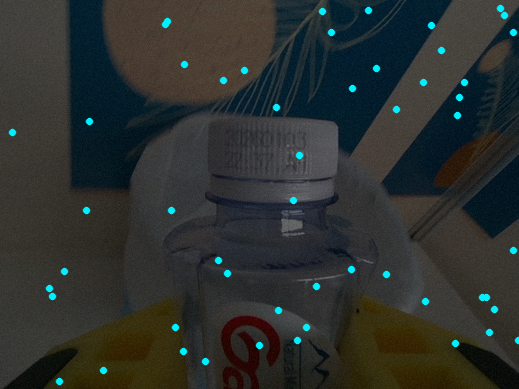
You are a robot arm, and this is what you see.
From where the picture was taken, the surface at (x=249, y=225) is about 3.1 inches away.
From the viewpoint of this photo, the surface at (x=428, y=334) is 2.6 inches away.
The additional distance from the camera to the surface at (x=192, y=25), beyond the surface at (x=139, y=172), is 2.4 inches.
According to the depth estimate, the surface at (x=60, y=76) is 12.0 inches from the camera.
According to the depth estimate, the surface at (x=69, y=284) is 17.4 inches from the camera.
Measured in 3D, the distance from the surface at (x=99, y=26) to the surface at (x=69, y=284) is 13.5 inches.
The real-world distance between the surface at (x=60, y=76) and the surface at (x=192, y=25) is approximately 5.4 inches.
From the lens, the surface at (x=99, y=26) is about 11.3 inches away.
